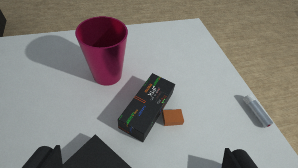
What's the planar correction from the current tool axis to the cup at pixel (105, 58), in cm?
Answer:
left 6.5; up 0.7
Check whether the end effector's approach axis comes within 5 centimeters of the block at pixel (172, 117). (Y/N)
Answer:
N
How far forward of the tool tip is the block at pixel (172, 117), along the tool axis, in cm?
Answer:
22.3
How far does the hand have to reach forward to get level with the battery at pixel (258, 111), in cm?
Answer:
24.3
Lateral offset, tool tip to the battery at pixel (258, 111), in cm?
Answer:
right 21.2
